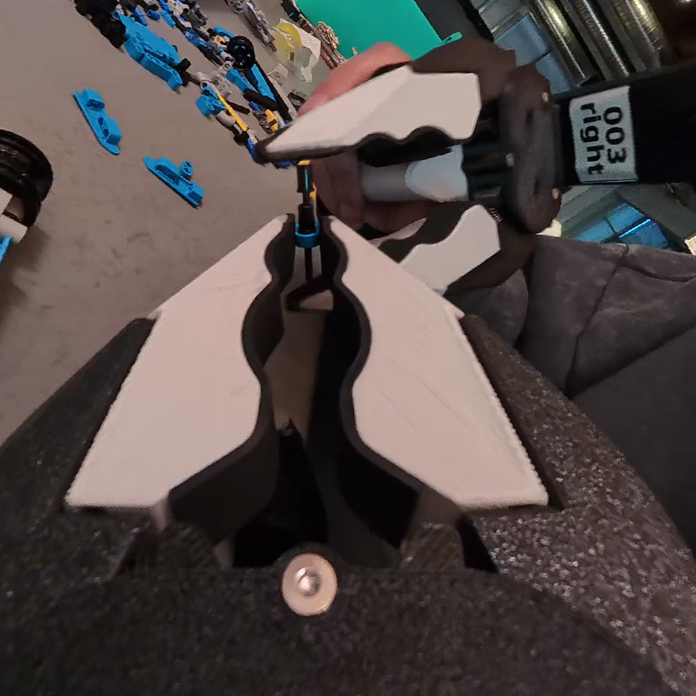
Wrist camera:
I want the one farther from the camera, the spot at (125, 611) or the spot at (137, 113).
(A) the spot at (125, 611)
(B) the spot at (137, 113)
B

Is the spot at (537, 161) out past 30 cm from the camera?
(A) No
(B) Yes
A

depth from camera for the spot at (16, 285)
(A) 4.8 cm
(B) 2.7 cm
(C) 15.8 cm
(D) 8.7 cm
C

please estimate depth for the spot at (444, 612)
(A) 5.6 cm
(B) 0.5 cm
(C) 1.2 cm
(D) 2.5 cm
A

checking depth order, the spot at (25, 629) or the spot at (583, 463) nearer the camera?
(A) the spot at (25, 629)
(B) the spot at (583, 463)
A

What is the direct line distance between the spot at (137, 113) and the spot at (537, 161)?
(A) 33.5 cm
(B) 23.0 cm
B

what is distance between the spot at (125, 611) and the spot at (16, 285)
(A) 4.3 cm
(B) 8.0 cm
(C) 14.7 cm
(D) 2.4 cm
C

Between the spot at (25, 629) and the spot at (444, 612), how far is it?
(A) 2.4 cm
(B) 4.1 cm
B

